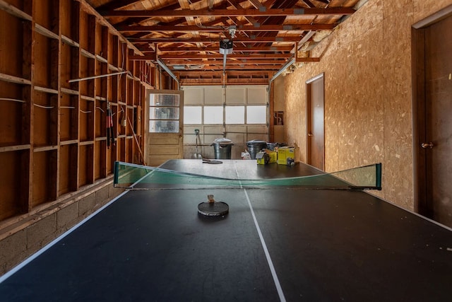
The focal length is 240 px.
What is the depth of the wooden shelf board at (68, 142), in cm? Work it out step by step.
Edges: (59, 143), (78, 141)
Actual size ≈ 24.0 cm
Size in the image = √((78 - 59)² + (143 - 141)²) = 19 px
Depth = focal length · actual size / size in the image = 240 · 24.0 / 19 = 303.2 cm
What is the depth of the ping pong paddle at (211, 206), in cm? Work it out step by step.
Edges: (197, 206), (228, 206)
Actual size ≈ 17.2 cm
Size in the image = 228 - 197 = 31 px
Depth = focal length · actual size / size in the image = 240 · 17.2 / 31 = 133.2 cm
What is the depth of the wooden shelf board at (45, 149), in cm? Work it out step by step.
Edges: (33, 150), (58, 147)
Actual size ≈ 27.5 cm
Size in the image = √((58 - 33)² + (150 - 147)²) = 25 px
Depth = focal length · actual size / size in the image = 240 · 27.5 / 25 = 264.0 cm
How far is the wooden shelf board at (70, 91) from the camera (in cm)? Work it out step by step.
Edges: (60, 89), (78, 93)
Actual size ≈ 24.0 cm
Size in the image = √((78 - 60)² + (93 - 89)²) = 18 px
Depth = focal length · actual size / size in the image = 240 · 24.0 / 18 = 320.0 cm
